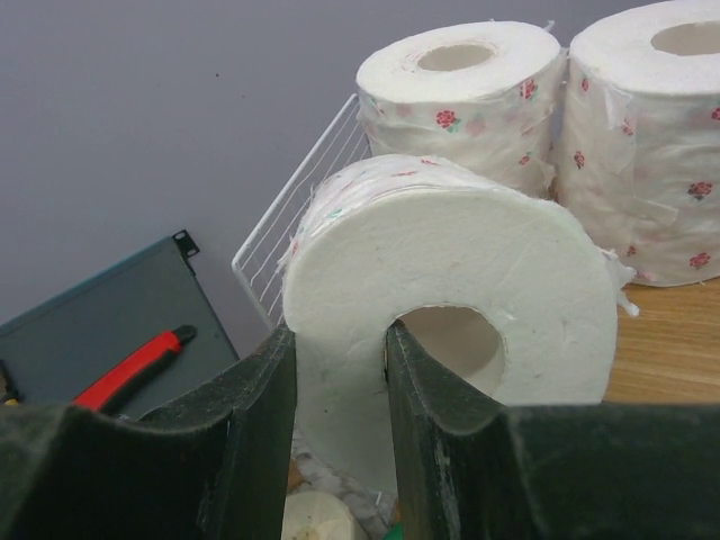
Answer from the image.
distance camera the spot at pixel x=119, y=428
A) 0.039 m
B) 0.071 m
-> A
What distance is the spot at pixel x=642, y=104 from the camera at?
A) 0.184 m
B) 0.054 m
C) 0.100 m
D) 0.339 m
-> A
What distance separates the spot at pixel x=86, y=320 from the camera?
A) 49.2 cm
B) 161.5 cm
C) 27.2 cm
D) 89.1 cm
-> A
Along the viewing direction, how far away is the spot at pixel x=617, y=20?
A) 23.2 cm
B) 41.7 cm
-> A
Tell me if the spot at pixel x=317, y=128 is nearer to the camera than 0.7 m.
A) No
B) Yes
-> B
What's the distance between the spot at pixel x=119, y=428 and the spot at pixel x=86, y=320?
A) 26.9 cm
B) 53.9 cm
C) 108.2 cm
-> B
